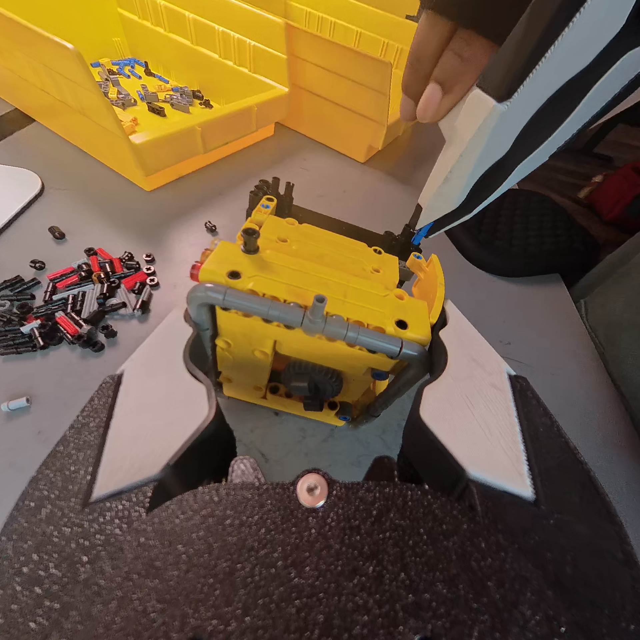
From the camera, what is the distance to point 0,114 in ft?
0.922

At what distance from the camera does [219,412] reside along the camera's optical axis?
0.256 feet

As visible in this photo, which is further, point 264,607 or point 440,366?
point 440,366

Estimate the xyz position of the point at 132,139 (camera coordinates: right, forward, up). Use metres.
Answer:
(-0.145, 0.207, 0.139)

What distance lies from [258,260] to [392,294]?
0.056m

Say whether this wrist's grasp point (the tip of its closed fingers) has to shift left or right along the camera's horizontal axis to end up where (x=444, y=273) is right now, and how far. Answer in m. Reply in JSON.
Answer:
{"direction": "right", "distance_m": 0.122}

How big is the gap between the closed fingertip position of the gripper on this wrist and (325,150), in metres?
0.289

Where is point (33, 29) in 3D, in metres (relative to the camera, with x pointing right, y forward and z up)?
(-0.181, 0.169, 0.183)

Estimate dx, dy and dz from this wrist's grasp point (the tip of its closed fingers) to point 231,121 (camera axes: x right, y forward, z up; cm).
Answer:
(-8.7, 11.1, 18.0)

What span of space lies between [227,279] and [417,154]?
407 millimetres

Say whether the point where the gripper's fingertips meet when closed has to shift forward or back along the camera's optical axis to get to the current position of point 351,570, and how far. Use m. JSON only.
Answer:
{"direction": "back", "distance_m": 0.110}

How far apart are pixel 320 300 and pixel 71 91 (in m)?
0.269

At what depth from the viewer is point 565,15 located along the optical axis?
7.9cm

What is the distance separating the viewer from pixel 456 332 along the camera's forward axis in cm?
10.3

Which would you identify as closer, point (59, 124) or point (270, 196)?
point (270, 196)

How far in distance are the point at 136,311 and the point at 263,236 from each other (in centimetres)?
11.7

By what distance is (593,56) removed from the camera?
0.305 ft

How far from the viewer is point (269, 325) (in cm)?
10.0

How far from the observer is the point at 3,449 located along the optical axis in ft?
0.446

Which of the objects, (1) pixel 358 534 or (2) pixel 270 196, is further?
(2) pixel 270 196

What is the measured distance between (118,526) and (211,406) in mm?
29

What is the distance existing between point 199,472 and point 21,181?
0.321m

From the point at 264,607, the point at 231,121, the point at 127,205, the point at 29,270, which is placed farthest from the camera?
the point at 231,121

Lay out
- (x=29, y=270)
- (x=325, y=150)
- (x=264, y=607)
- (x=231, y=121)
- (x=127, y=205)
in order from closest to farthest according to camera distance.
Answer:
1. (x=264, y=607)
2. (x=29, y=270)
3. (x=127, y=205)
4. (x=231, y=121)
5. (x=325, y=150)

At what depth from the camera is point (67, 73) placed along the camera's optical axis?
18.4cm

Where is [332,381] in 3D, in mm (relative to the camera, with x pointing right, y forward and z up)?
(6, 119, -27)

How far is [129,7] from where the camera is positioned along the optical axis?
347 millimetres
